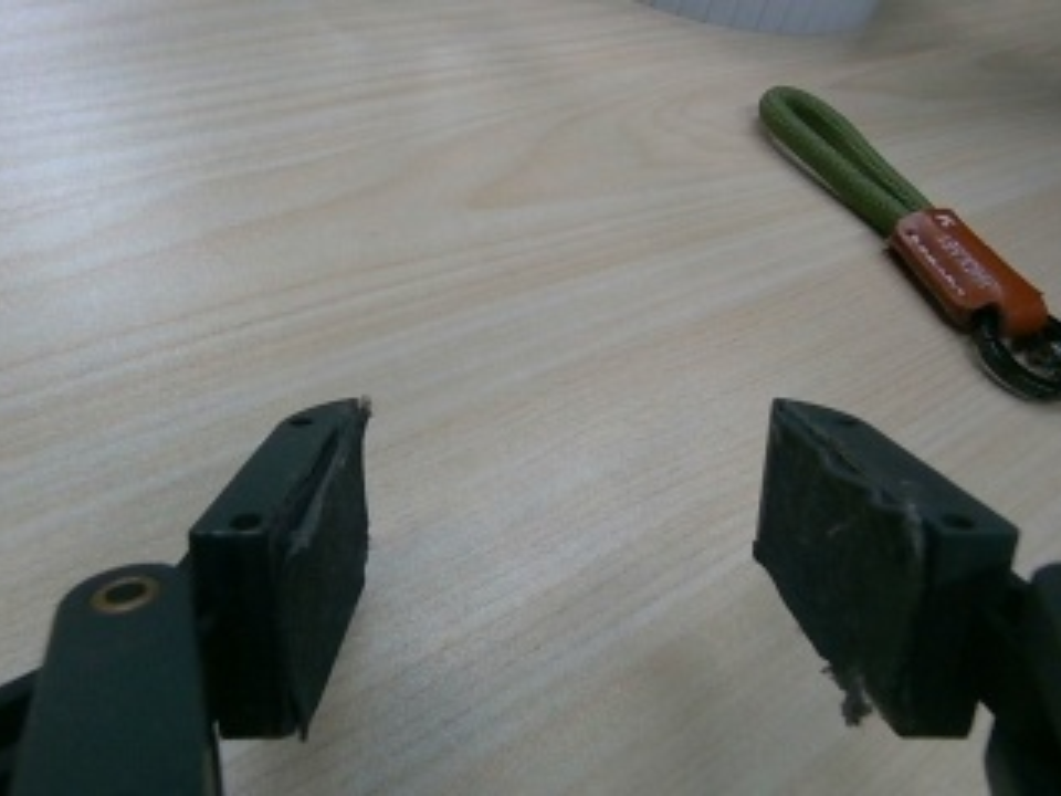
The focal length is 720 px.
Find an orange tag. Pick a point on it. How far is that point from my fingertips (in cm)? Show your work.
Where the fingertips would meet: at (568, 446), depth ≈ 11.4 cm
Orange tag: at (949, 257), depth ≈ 17.8 cm
Ahead = object depth - fingertip depth = 17.8 - 11.4 = 6.4 cm
Right of the fingertips ≈ 10.0 cm
Down from the fingertips ≈ -4.3 cm
Straight-line distance = √(ahead² + right² + down²) = √(6.4² + 10.0² + (-4.3)²) = 12.6 cm
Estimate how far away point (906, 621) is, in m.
0.07
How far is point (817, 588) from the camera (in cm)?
8.4
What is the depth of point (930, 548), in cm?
6.6
